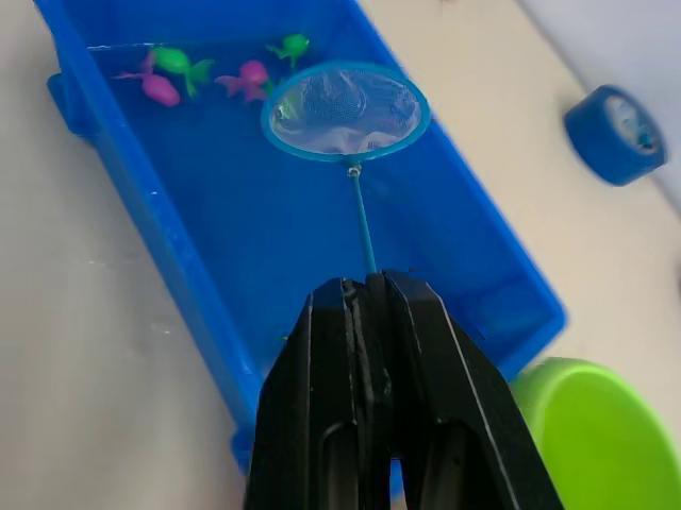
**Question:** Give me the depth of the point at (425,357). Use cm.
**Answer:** around 6.3 centimeters

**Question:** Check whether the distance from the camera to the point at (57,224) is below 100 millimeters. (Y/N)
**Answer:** N

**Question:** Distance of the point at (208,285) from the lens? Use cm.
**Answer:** around 15.6 centimeters

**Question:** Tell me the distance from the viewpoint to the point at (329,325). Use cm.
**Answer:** around 6.7 centimeters

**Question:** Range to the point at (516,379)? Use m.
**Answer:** around 0.216 meters

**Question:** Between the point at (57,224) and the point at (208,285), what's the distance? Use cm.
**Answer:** around 10.4 centimeters

